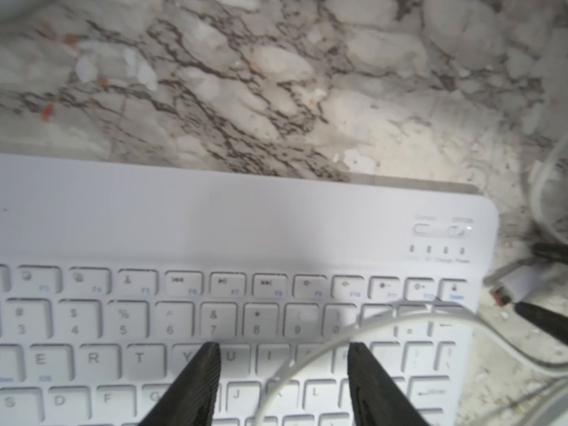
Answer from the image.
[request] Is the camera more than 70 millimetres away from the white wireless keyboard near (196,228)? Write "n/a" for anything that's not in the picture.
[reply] Yes
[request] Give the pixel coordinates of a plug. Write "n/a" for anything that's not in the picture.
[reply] (520,286)
